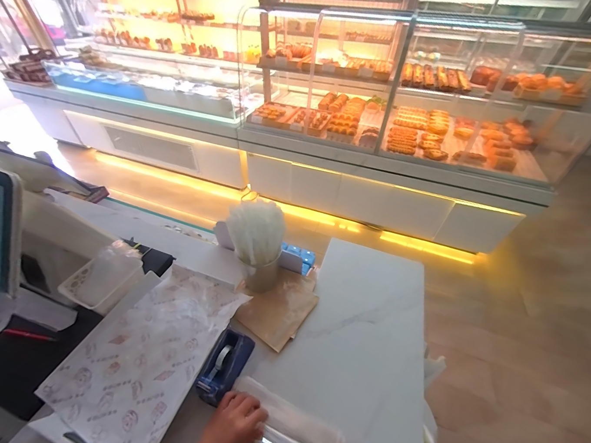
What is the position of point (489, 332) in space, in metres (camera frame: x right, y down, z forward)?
(1.189, 0.678, 1.530)

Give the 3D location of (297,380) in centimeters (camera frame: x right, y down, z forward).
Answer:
(0.3, 35.6, 55.8)

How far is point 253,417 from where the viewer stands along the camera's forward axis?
1.469 feet

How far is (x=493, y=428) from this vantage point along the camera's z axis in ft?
3.80

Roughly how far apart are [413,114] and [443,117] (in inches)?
9.04

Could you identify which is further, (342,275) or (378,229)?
(378,229)

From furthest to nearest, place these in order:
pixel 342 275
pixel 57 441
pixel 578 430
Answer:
pixel 578 430 → pixel 342 275 → pixel 57 441

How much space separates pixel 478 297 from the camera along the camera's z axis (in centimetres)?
178.0

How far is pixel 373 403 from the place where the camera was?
519 millimetres

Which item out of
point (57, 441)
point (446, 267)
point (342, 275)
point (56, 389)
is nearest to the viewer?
point (57, 441)

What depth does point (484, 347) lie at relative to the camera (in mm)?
1480

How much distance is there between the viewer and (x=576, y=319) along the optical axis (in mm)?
1645

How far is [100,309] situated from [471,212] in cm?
206.1

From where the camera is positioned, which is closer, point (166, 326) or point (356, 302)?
point (166, 326)

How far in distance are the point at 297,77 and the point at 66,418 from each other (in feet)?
9.33

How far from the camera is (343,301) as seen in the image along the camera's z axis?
2.270ft

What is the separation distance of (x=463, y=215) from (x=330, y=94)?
1.49 meters

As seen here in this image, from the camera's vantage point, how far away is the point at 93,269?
2.004ft

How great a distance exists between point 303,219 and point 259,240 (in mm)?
1478

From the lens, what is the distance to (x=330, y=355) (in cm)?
59.3

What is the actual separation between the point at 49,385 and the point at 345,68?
6.563ft

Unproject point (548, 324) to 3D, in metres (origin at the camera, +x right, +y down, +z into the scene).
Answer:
(1.619, 0.658, 1.600)

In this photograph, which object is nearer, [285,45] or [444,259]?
[285,45]
